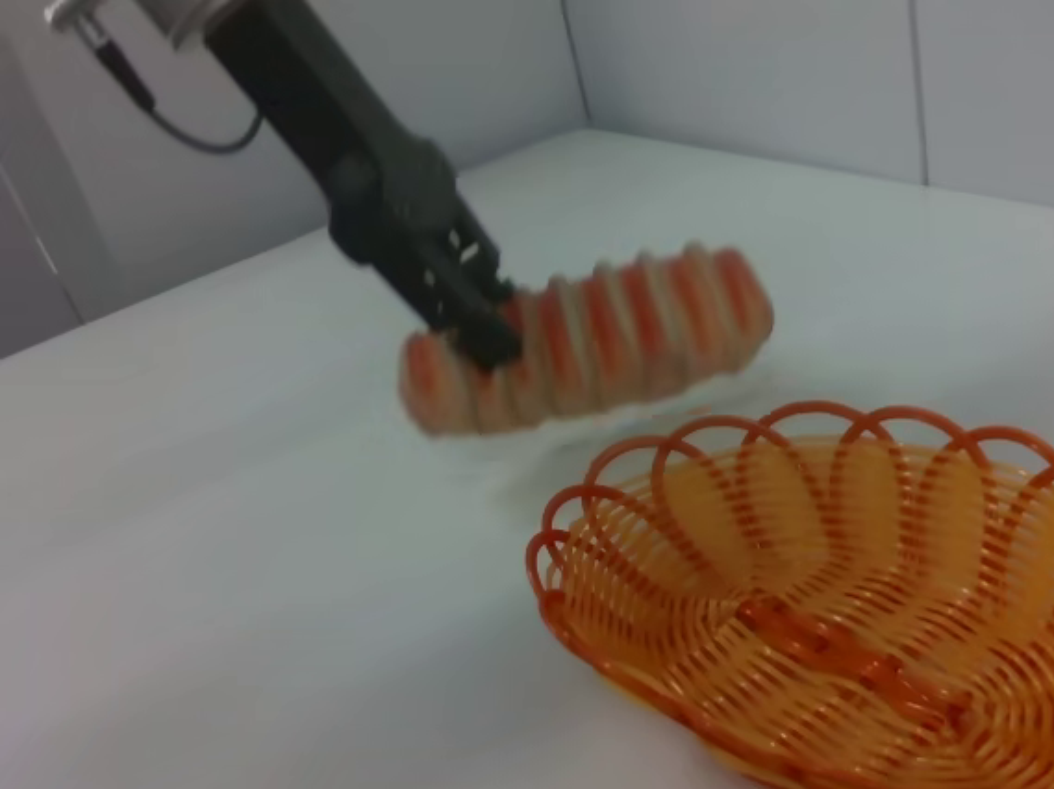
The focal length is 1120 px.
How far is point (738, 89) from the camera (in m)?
0.80
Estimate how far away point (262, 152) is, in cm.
90.6
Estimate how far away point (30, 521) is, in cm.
57.4
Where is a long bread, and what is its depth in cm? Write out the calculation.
Pixel: (593, 334)
Edges: (399, 384), (769, 301)
Size in the image = √((769 - 399)² + (384 - 301)²) = 379 px
Real size ≈ 15.1 cm
Distance = focal length × real size / size in the image = 1120 × 15.1 / 379 = 44.6 cm
